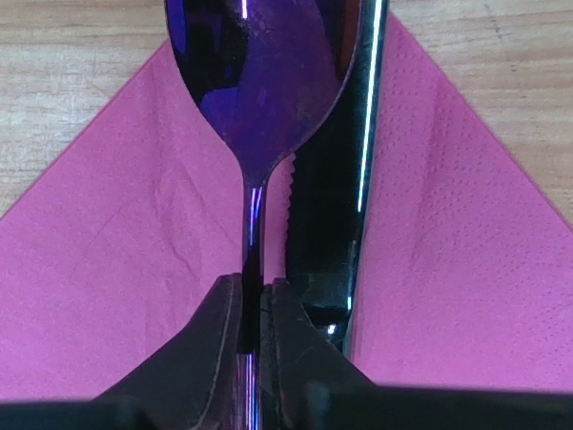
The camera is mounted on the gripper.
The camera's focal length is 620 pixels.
By my estimate, the spot at pixel (408, 342) is 17 centimetres from the camera.
From where the picture was taken, the spot at pixel (438, 261) is about 16 centimetres away.
The camera sees the dark purple spoon near (265, 27) at a depth of 11 centimetres.
The difference in camera distance, the spot at pixel (509, 248) minus the spot at pixel (161, 30), is 2 centimetres.
The camera sees the spot at pixel (418, 12) at a depth of 14 centimetres.
The spot at pixel (276, 108) sits 12 centimetres from the camera.
The spot at pixel (287, 220) is at a depth of 16 centimetres.
